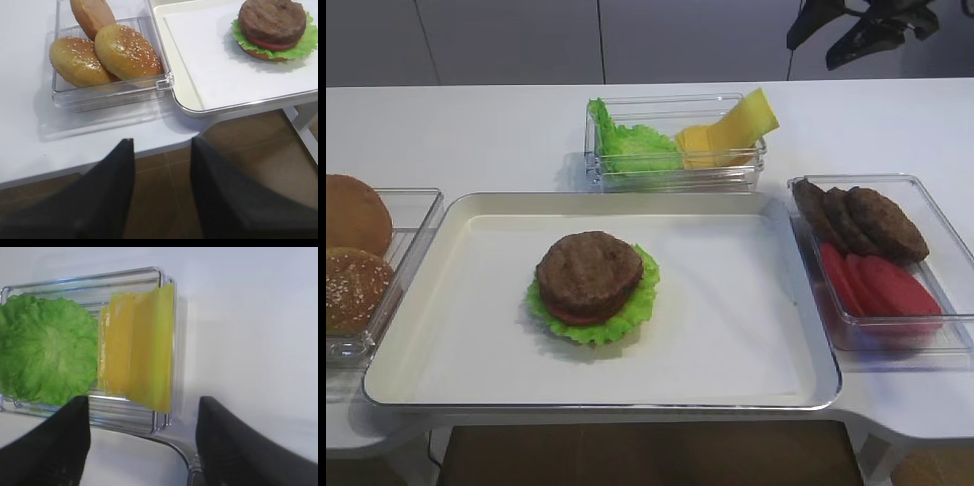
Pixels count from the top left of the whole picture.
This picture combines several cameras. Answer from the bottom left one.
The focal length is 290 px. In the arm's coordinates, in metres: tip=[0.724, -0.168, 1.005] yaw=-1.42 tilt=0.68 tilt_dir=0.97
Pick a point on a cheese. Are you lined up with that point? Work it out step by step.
Cheese: at (136, 355)
Going straight down, the gripper lands at: (233, 396)
Gap right in the picture ≈ -0.073 m
Gap up in the picture ≈ 0.037 m
Picture right, in the arm's axes = (cos(yaw), sin(yaw)) = (cos(-1.42), sin(-1.42)) = (0.150, -0.989)
Picture up, in the arm's axes = (-sin(yaw), cos(yaw)) = (0.989, 0.150)
Move = gap right × picture right + gap up × picture up = -0.073 × (0.150, -0.989) + 0.037 × (0.989, 0.150) = (0.026, 0.078) m
Goal = tip + move = (0.724, -0.168) + (0.026, 0.078) = (0.750, -0.090) m
Length of the move = √(0.026² + 0.078²) = 0.082 m
Lined up (within 0.02 m)? 0.082 ≥ 0.02, so no
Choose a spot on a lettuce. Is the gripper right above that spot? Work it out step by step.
Lettuce: at (37, 352)
Going straight down, the gripper lands at: (233, 396)
Gap right in the picture ≈ -0.206 m
Gap up in the picture ≈ 0.044 m
Picture right, in the arm's axes = (cos(yaw), sin(yaw)) = (cos(-1.42), sin(-1.42)) = (0.150, -0.989)
Picture up, in the arm's axes = (-sin(yaw), cos(yaw)) = (0.989, 0.150)
Move = gap right × picture right + gap up × picture up = -0.206 × (0.150, -0.989) + 0.044 × (0.989, 0.150) = (0.013, 0.210) m
Goal = tip + move = (0.724, -0.168) + (0.013, 0.210) = (0.737, 0.042) m
Length of the move = √(0.013² + 0.210²) = 0.210 m
Lined up (within 0.02 m)? 0.210 ≥ 0.02, so no
